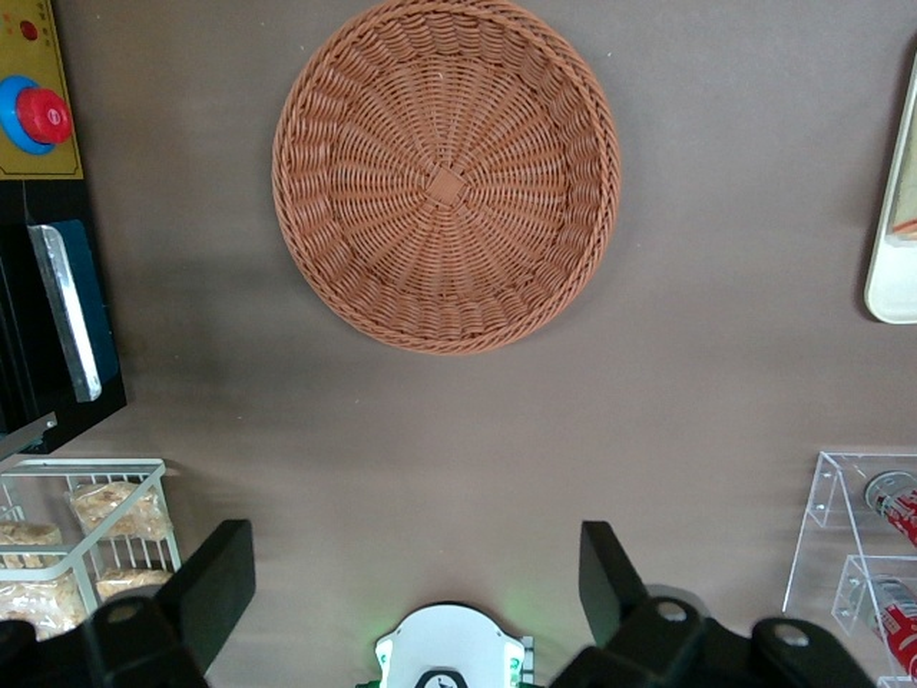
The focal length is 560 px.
<question>Along the line the hand is pointing, how far ahead of the fingertips does the basket at column 447, row 165 lie? Report lengths in inches.</question>
<answer>14.5</answer>
<question>how far should the hand go to the side and up or down to be in front of the basket at column 447, row 165
Report lengths in inches. Count right and down as positive.</question>
<answer>(0.0, -6.4)</answer>
